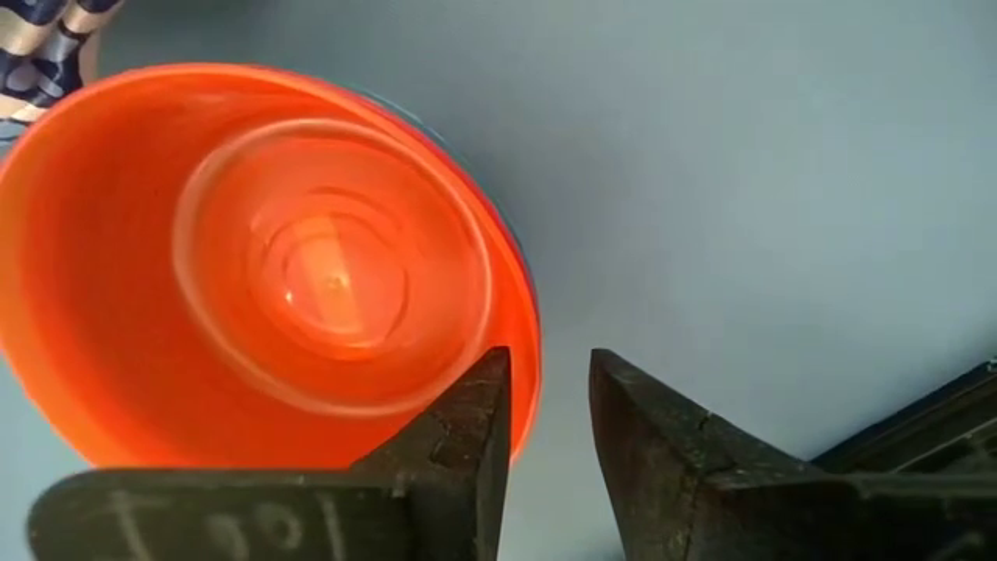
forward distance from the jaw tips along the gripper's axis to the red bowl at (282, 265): 1.0in
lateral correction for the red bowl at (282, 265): left
